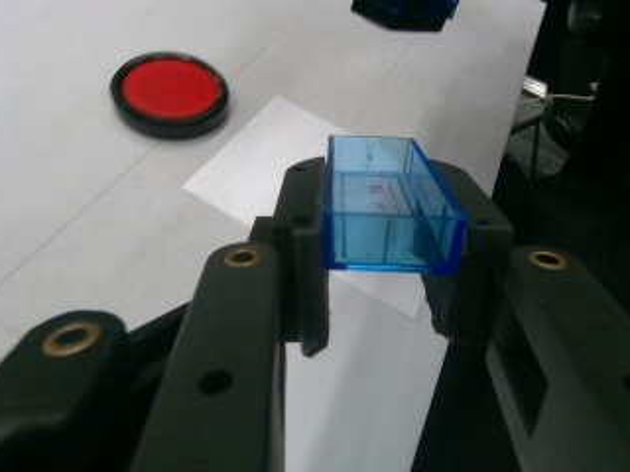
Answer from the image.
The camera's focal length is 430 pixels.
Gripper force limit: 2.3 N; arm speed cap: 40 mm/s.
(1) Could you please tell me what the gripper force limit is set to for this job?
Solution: 2.3 N
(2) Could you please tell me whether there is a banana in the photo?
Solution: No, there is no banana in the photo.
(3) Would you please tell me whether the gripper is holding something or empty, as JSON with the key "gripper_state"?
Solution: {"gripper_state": "holding something"}
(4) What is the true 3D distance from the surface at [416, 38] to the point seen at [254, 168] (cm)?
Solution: 22.2 cm
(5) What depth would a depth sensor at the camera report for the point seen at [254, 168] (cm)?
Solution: 26.3 cm
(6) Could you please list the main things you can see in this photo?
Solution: I can see a black gripper, a translucent blue plastic box, a round red pad in a black case, white paper, a pale table and part of another dark blue object.
